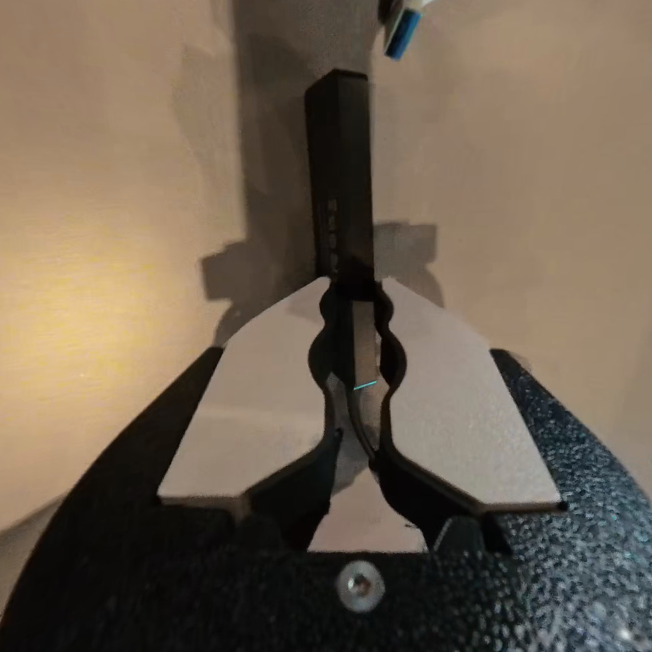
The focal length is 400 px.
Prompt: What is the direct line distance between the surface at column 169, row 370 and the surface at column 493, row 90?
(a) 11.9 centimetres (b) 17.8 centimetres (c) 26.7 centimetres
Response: b

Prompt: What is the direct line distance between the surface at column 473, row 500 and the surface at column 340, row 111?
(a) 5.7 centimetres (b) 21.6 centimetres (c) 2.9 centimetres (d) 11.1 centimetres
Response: d

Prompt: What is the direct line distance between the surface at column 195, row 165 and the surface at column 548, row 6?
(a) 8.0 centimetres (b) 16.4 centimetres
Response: b

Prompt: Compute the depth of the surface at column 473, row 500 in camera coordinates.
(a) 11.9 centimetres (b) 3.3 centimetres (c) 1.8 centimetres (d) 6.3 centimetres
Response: d

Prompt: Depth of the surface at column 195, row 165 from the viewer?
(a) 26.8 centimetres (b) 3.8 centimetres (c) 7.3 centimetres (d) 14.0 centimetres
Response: d

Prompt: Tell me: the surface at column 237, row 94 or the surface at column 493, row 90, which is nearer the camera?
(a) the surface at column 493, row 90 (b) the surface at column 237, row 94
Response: b

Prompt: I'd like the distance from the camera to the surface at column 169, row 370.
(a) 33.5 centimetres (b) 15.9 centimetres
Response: b

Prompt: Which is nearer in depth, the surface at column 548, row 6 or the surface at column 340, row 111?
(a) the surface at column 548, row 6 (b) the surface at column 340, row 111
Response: b

